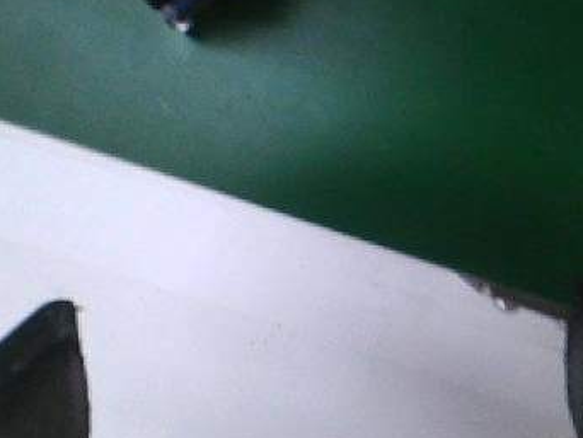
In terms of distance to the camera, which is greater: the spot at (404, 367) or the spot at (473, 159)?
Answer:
the spot at (404, 367)
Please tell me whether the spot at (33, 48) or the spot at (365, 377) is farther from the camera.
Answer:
the spot at (365, 377)
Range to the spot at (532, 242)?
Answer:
roughly 7.8 inches
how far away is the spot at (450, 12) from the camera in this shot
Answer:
roughly 7.7 inches
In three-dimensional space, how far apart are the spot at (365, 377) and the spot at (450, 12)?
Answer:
roughly 4.9 inches
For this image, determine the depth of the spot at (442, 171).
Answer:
roughly 7.8 inches
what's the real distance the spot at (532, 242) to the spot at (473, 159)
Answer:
roughly 0.9 inches
